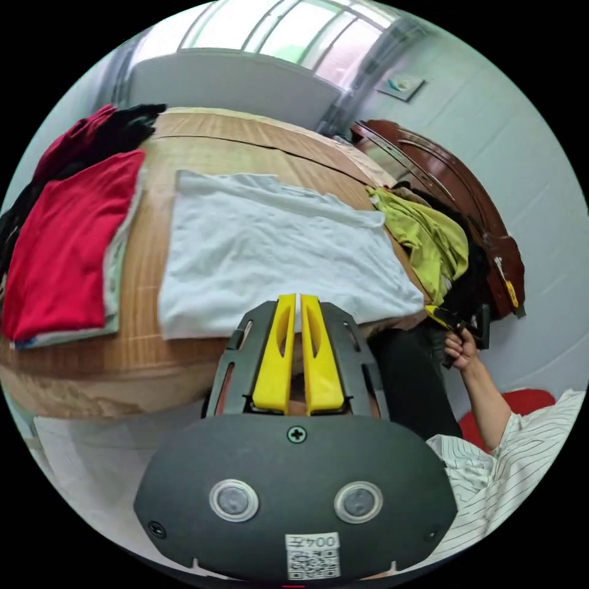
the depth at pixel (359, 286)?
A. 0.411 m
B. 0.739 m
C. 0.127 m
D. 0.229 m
A
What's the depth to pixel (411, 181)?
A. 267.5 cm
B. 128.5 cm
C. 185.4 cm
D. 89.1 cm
B
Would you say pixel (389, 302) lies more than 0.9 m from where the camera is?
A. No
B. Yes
A
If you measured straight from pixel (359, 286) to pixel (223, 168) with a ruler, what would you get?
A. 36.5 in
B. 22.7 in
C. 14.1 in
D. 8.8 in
B
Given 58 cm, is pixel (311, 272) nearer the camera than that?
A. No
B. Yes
B
